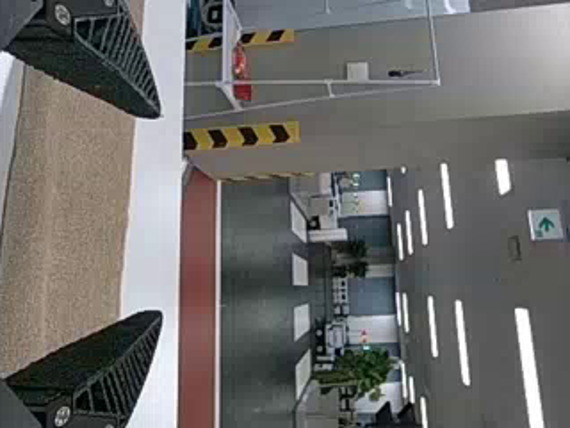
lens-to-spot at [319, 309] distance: 10.43 m
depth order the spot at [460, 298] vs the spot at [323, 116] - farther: The spot at [460, 298]
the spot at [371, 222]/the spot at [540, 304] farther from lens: The spot at [371, 222]
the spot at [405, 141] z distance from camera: 2.38 m
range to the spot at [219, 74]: 2.41 m
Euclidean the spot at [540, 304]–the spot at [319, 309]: 7.52 m
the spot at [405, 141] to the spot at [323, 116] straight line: 0.56 m
